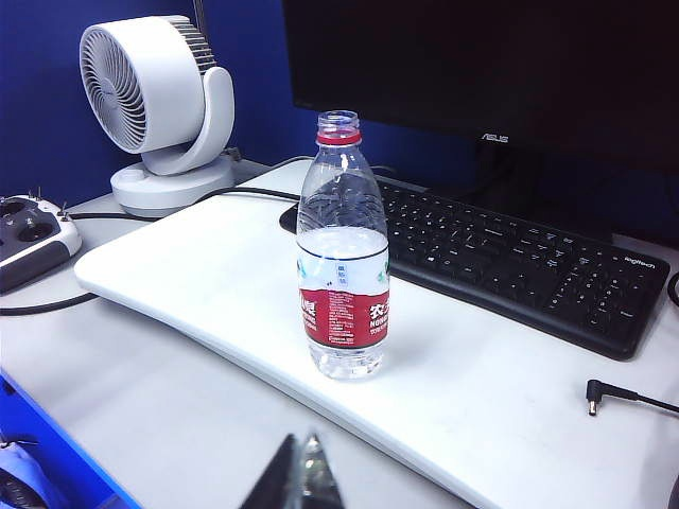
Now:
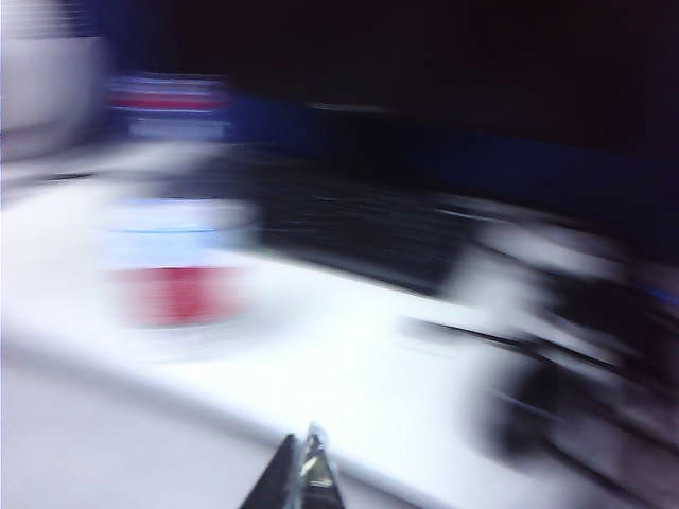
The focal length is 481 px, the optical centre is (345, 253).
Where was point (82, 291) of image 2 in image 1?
[257, 301]
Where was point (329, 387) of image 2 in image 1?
[488, 437]
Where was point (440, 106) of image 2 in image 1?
[631, 148]
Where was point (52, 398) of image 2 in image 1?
[227, 397]
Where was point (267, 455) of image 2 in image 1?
[420, 495]
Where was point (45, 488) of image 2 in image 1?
[217, 482]
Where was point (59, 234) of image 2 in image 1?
[239, 247]
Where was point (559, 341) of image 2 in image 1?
out of view
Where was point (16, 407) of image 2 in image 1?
[197, 401]
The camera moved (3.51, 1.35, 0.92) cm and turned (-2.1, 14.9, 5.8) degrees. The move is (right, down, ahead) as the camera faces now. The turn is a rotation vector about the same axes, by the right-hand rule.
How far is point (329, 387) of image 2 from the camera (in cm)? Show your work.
In image 1: (488, 437)
Lens distortion: small
With the camera's turn undone = (488, 437) rotated by (2.1, -14.9, -5.8) degrees = (374, 401)
Disparity in x = 374 - 329 = 45 px
Pixels from centre = 374 - 345 = 29 px
Depth = (focal length * move right - pixels from centre * move ahead) / disparity = (481 * 3.51 - 29 * 0.92) / 45 = (1688.31 - 26.68) / 45 = 1661.63 / 45 = 36.9 cm
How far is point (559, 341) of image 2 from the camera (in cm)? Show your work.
In image 1: out of view, so can't triangulate
Estimated depth ≈ 42.5 cm
